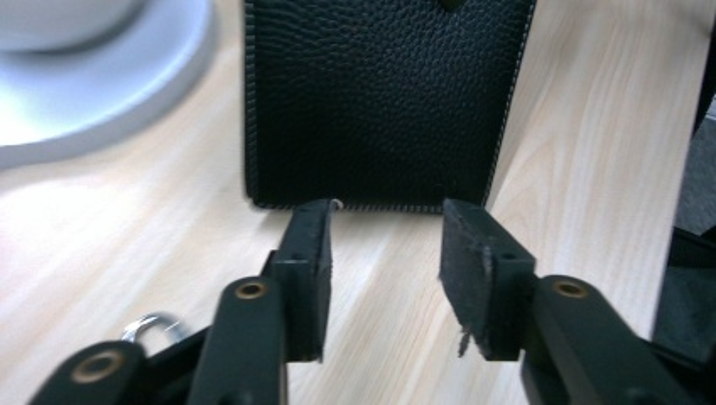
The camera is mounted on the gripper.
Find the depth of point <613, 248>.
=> 6.5 in.
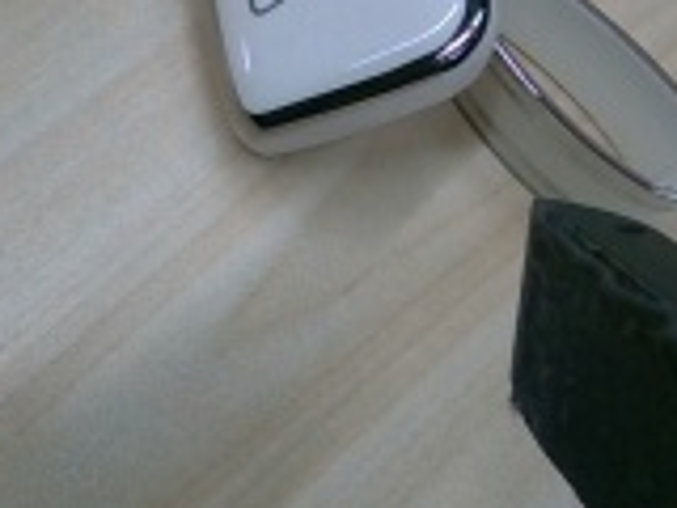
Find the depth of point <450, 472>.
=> 5.3 in.
